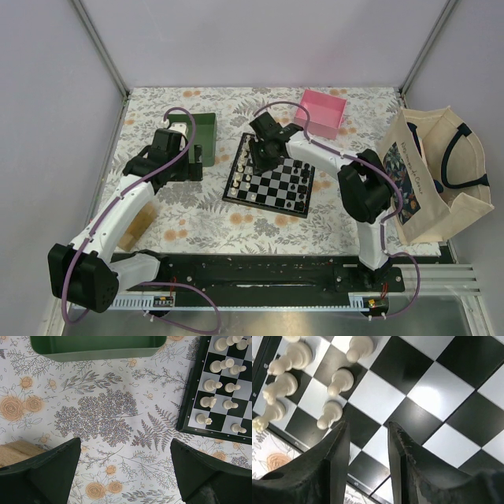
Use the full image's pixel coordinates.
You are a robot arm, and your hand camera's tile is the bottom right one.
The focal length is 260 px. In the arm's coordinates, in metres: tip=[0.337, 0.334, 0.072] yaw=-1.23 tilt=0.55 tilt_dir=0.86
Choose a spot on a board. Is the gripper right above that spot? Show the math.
Board: pixel (468, 352)
Spot straight below the gripper: (385, 399)
Gap right in the image ≈ 0.051 m
Gap up in the image ≈ 0.037 m
Image right, in the arm's axes = (cos(yaw), sin(yaw)) = (cos(-1.23), sin(-1.23)) = (0.334, -0.942)
Image up, in the arm's axes = (-sin(yaw), cos(yaw)) = (0.942, 0.334)
Move = gap right × image right + gap up × image up = 0.051 × (0.334, -0.942) + 0.037 × (0.942, 0.334) = (0.052, -0.036) m
Target = tip + move = (0.337, 0.334) + (0.052, -0.036) = (0.389, 0.298) m
Length of the move = √(0.052² + (-0.036)²) = 0.063 m
Lined up (within 0.02 m)? 0.063 ≥ 0.02, so no
